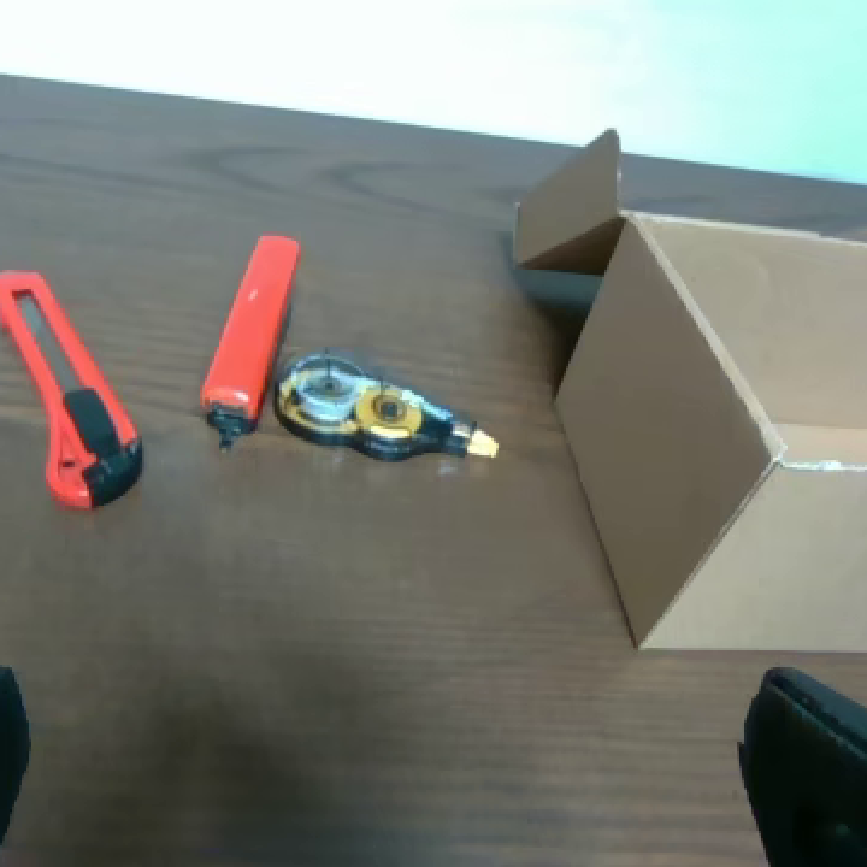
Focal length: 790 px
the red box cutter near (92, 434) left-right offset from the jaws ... left 10.7 cm
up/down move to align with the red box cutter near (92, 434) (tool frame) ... down 5.6 cm
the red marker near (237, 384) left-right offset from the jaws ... left 5.5 cm
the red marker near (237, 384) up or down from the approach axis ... down
